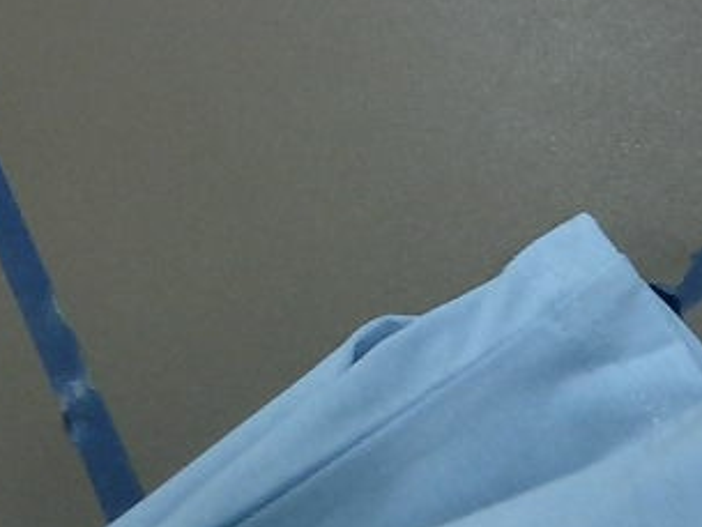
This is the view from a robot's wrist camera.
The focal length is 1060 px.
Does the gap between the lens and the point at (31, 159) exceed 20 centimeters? Yes
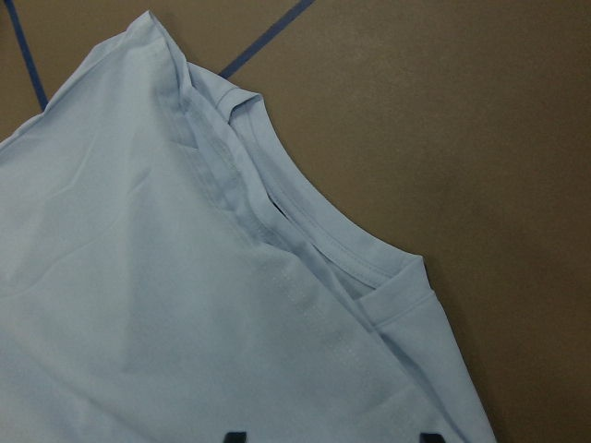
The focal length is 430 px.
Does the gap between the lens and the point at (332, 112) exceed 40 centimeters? No
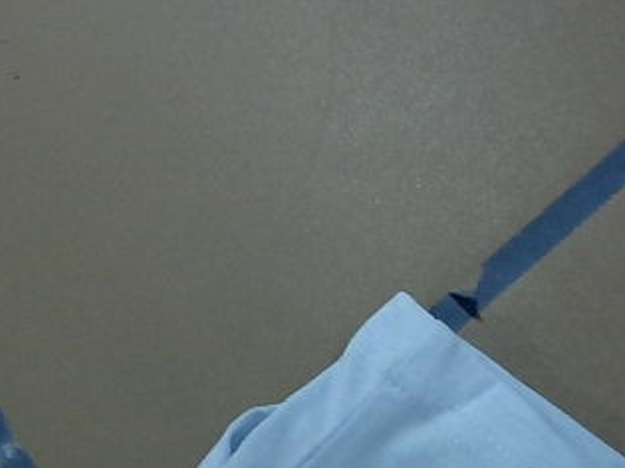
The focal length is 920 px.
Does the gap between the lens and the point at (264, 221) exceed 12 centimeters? Yes
